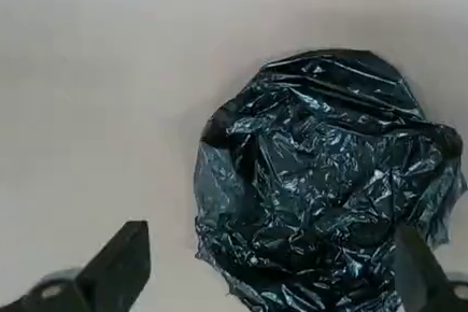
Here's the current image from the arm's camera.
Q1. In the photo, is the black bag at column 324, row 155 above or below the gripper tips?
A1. In the photo, the black bag at column 324, row 155 is above the gripper tips.

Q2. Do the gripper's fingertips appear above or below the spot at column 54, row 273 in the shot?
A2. The gripper's fingertips appear above the spot at column 54, row 273 in the shot.

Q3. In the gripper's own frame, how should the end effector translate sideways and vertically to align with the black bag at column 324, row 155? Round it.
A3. It's 4 centimetres to the right and 8 centimetres down.

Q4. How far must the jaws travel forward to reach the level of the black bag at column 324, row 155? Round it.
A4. Close to 37 centimetres.

